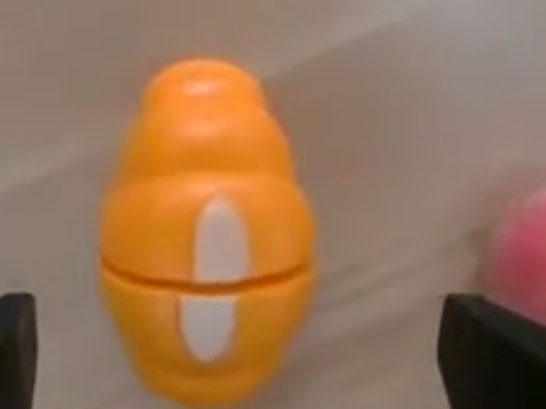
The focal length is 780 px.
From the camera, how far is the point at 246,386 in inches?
6.17

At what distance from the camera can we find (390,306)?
0.610 feet

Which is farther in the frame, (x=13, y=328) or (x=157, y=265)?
(x=157, y=265)

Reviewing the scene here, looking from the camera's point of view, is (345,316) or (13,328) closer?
(13,328)

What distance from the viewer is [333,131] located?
171 millimetres

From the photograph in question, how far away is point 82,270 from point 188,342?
39 mm

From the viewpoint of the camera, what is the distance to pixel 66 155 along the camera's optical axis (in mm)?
165

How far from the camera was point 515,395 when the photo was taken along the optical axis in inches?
3.58

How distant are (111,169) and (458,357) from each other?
0.294 ft

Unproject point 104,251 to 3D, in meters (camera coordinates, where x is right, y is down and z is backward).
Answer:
(-0.034, 0.009, -0.153)

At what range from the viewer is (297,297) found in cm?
15.1

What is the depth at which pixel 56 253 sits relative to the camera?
0.171m

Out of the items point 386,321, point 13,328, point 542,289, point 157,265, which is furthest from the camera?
point 386,321

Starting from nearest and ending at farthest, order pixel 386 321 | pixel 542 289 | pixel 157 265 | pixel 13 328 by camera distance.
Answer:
1. pixel 13 328
2. pixel 157 265
3. pixel 542 289
4. pixel 386 321

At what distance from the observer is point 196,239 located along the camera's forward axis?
14.2 cm

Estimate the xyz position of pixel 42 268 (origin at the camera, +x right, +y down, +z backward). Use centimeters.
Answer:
(-5.2, 1.4, -17.1)

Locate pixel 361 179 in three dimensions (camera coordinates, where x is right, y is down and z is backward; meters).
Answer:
(0.019, -0.006, -0.176)

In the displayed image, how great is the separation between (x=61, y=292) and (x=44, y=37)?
0.057m

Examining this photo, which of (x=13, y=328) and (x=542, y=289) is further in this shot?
(x=542, y=289)

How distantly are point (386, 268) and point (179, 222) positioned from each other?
60mm

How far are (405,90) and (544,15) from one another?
3.3 cm

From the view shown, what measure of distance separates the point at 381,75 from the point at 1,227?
89mm

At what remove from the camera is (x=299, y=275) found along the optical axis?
0.497ft
